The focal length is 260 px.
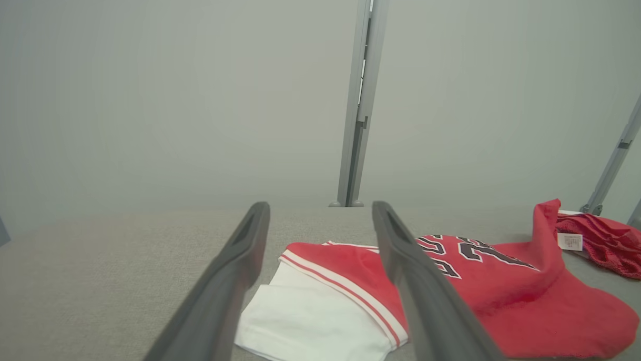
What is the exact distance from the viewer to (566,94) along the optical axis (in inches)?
29.98

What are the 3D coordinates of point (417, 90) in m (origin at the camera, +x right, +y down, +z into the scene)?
(0.266, -0.246, 0.711)

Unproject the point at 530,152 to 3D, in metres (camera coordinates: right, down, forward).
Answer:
(0.692, -0.092, 0.825)

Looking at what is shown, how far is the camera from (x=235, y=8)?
585 millimetres

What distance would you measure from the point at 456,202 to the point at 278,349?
32.61 inches

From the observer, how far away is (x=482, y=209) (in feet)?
1.712

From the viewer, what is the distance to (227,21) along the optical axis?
1.941ft

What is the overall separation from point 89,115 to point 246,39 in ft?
1.370

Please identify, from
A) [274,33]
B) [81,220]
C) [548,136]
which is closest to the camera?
[81,220]

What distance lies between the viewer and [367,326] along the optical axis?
22.4 centimetres

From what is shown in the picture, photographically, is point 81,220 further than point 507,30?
No

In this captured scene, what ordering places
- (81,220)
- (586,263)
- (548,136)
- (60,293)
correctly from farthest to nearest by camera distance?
(548,136) → (81,220) → (586,263) → (60,293)

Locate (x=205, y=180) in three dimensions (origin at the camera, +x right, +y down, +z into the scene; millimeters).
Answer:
(-316, 0, 716)

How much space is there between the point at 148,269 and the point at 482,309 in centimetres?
36.1

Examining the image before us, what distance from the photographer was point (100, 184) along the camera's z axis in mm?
676

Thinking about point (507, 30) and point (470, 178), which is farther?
point (470, 178)

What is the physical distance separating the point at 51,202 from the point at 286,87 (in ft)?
2.294

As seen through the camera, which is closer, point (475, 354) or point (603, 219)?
point (475, 354)

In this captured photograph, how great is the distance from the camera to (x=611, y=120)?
0.816 m

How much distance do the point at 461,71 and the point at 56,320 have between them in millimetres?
900

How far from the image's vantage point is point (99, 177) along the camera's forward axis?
0.669m

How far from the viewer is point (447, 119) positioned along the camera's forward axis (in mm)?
751

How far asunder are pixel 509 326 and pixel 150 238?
435 millimetres
